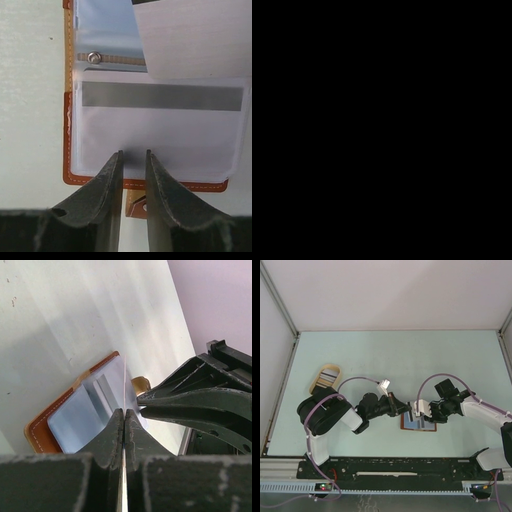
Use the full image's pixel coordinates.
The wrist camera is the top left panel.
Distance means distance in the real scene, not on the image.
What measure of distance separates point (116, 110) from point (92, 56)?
0.095ft

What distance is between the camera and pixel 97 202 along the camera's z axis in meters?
0.08

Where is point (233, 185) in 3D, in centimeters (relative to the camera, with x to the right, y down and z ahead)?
(7.1, 4.0, 18.1)

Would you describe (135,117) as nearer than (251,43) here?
No

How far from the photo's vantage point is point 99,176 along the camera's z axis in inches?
4.19

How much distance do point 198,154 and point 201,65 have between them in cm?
5.8

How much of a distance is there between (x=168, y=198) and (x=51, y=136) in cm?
10.0

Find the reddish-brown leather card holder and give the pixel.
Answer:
[69, 133]

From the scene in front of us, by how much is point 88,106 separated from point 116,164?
3.7cm

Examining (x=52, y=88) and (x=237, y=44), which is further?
(x=52, y=88)

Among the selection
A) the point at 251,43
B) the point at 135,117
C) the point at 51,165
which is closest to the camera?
the point at 251,43

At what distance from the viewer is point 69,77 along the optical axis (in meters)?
0.15

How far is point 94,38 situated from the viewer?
13.6 centimetres

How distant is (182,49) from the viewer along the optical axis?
0.366 feet

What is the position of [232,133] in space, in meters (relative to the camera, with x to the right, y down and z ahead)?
(0.058, 0.004, 0.149)

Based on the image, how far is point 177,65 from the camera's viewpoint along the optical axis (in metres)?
0.12

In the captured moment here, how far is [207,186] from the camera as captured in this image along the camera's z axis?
0.562ft

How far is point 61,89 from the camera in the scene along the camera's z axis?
15.6cm
